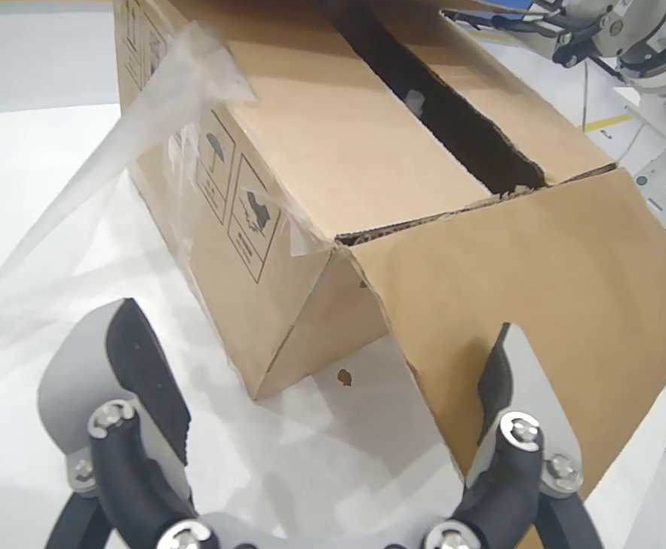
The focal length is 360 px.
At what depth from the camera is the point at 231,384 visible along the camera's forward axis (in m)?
0.243

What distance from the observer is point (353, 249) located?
0.120 meters

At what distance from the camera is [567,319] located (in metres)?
0.156

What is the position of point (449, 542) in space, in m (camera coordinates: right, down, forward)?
(0.020, 0.046, 0.057)

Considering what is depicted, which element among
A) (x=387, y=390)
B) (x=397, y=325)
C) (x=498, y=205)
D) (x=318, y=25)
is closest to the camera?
(x=397, y=325)

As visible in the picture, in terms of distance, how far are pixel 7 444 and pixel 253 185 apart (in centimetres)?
19.8

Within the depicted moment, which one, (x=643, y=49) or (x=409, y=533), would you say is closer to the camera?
(x=409, y=533)

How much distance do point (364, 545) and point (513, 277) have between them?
0.409 ft

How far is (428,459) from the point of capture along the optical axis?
25.7cm

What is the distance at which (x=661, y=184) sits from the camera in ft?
7.669

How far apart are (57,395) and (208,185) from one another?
0.132 metres

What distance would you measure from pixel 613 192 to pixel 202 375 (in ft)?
0.981

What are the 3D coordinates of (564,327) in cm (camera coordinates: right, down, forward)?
(9.9, 2.3, 15.3)

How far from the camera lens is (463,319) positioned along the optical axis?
12.8cm

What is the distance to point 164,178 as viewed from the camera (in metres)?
0.240

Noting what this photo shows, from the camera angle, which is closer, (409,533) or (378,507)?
(409,533)

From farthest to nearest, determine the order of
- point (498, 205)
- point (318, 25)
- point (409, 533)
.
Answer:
point (318, 25) > point (498, 205) > point (409, 533)

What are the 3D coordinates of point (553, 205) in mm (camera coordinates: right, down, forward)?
(113, -35, 189)

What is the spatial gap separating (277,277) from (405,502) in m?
0.187

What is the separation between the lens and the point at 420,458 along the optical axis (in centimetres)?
25.5

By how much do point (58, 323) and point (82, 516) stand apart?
20.4 cm

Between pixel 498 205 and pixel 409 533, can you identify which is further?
pixel 498 205

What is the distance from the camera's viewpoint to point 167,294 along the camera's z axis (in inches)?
10.48
